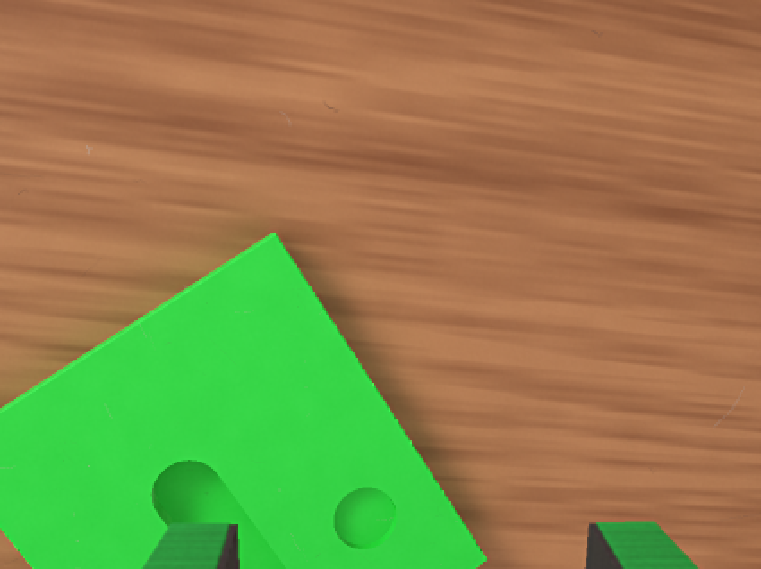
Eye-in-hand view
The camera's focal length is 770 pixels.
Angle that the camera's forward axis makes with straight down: 13 deg
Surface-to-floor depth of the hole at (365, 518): 0.4cm
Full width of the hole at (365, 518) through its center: 2.1cm
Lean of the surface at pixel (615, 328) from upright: 90 deg
